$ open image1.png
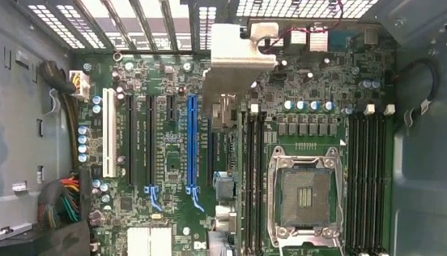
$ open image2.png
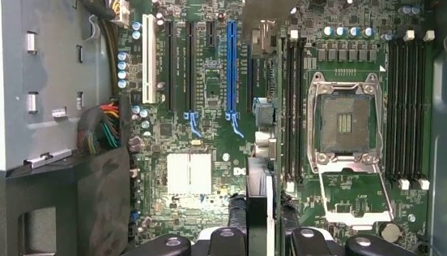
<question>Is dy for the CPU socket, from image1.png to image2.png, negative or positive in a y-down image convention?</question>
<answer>negative</answer>
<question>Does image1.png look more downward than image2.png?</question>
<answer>no</answer>
